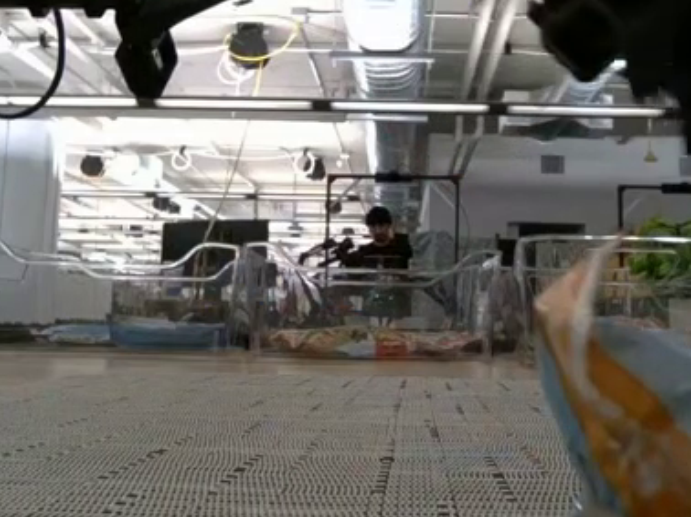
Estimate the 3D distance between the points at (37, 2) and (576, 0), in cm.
36.9
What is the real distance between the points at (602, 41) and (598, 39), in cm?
0.3
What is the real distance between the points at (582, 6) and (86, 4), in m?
0.34
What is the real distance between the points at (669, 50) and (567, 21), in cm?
10.3
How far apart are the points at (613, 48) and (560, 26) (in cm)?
3.5
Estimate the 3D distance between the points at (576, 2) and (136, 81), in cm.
33.4
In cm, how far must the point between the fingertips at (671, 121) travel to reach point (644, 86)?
2.3
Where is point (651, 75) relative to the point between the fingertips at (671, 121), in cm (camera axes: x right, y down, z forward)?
-1.4, -1.6, -1.2
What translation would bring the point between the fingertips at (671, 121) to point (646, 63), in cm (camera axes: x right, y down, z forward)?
-1.5, -2.2, -0.9
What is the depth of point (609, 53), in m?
0.34
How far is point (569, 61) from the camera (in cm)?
34.8
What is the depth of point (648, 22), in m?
0.25
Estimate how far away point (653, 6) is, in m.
0.25
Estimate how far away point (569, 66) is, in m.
0.35
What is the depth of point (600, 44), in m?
0.34
